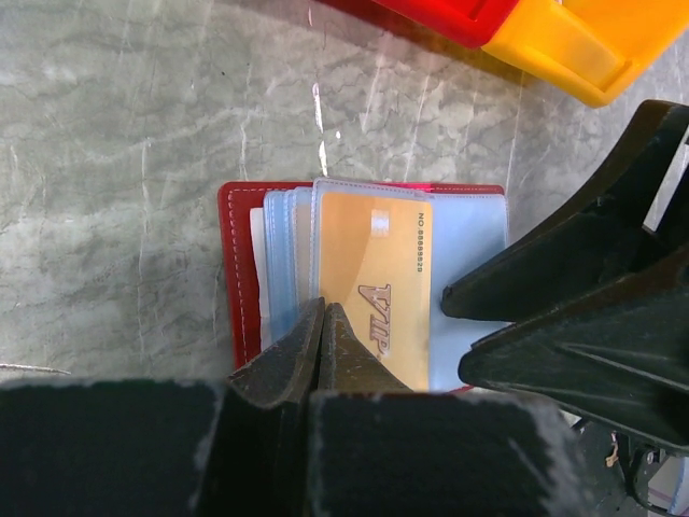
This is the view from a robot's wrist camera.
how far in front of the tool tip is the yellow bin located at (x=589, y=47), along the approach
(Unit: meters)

about 0.133 m

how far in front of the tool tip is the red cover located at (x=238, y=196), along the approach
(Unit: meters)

about 0.026 m

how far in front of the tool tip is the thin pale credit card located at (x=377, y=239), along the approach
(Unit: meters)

about 0.031 m

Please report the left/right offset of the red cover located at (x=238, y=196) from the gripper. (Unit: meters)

0.030 m to the left

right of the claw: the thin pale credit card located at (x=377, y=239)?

yep

